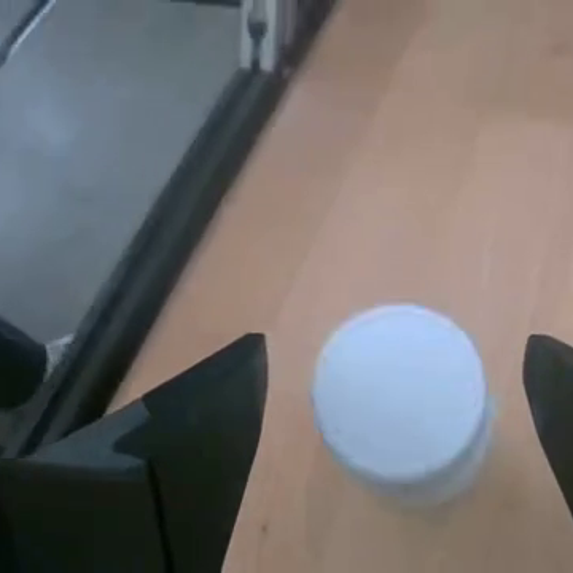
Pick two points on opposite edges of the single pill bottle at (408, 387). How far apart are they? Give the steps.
Physical span ≈ 3.2 cm
Endpoints: (369, 481), (440, 314)
Span in pixels = sqrt((440 - 369)^2 + (481 - 314)^2) = 181 px
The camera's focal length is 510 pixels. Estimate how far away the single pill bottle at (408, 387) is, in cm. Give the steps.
Distance from the camera = focal length * physical span / span in pixels = 510 * 3.2 / 181 = 9.0 cm
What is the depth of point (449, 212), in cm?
18.5
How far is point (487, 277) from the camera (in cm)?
17.1
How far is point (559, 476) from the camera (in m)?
0.092
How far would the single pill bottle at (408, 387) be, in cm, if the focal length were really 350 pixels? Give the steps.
Distance from the camera = focal length * physical span / span in pixels = 350 * 3.2 / 181 = 6.2 cm
